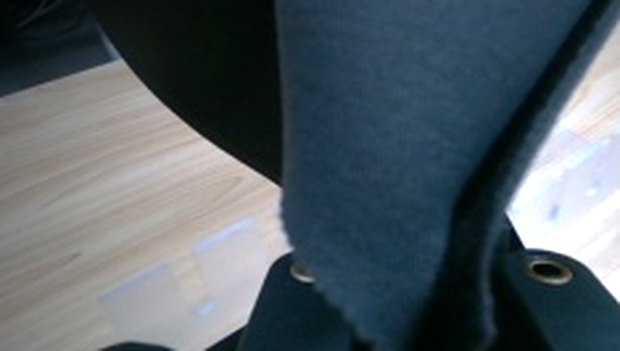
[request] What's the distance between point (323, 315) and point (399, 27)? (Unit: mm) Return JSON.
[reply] {"estimate_mm": 35}
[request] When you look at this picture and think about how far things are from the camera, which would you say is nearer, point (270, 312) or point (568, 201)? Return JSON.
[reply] {"estimate": "point (270, 312)"}
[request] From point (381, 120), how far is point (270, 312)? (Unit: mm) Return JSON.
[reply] {"estimate_mm": 27}
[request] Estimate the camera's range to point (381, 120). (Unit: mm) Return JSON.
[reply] {"estimate_mm": 65}
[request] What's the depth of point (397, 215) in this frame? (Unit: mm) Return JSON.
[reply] {"estimate_mm": 68}
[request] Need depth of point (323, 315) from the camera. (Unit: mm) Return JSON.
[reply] {"estimate_mm": 70}
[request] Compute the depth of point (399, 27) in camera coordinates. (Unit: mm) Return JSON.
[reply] {"estimate_mm": 62}
